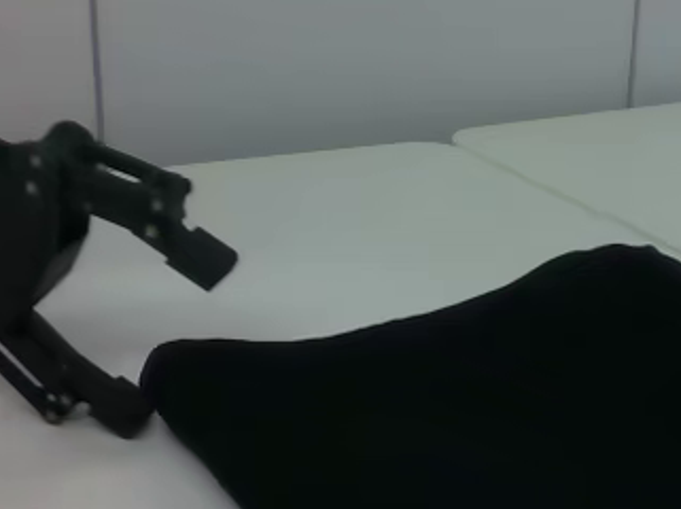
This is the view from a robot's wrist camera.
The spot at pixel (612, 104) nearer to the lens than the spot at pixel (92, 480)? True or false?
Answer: False.
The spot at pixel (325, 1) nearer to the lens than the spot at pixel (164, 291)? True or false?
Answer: False.
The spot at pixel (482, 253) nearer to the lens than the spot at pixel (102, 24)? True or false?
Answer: True.
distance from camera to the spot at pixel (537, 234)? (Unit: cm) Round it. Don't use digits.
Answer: Sixty-five centimetres.
